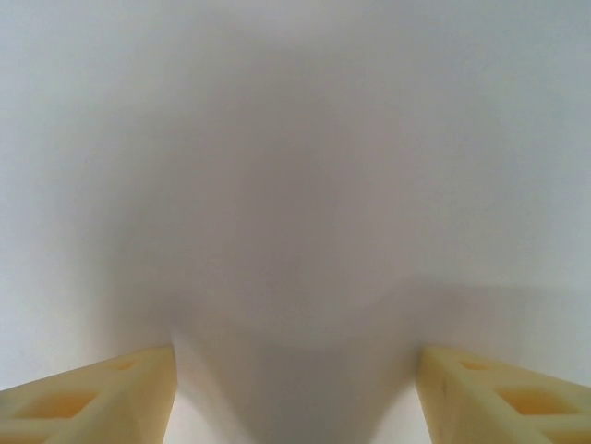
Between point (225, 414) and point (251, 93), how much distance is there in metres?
0.081

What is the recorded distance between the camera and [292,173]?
0.079m

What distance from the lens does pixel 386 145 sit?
0.256 feet

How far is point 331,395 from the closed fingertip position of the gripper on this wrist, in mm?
13

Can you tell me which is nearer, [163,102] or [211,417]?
[163,102]

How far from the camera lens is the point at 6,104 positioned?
0.075 metres

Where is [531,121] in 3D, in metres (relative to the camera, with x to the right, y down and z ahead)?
(0.050, -0.022, 0.077)

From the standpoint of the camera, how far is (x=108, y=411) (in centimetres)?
6.2

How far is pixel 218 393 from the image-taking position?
9.4 cm

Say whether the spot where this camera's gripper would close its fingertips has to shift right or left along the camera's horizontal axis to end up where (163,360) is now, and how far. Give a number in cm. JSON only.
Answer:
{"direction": "left", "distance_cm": 3.2}

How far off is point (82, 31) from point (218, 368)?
0.267ft

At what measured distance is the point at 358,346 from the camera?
0.298 ft

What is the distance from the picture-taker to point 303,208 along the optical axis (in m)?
0.082

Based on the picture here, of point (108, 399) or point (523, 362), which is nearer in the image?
point (108, 399)

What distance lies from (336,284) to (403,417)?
1.71 inches

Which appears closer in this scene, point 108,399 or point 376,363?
point 108,399

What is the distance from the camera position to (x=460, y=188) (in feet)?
0.264

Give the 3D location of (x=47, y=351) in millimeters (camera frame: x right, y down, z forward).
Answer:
(-63, 32, 91)

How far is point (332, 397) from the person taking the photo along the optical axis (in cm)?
9.5

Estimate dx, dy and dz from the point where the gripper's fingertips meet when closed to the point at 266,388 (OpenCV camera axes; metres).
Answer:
(-0.008, 0.007, 0.001)

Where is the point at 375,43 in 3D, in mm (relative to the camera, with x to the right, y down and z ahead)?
(16, -37, 73)

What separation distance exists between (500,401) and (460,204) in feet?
0.132

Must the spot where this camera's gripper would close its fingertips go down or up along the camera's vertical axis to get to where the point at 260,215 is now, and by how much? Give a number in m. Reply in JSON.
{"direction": "up", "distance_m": 0.038}

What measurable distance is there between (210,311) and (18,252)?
0.047 metres

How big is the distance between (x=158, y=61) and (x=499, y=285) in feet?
0.300
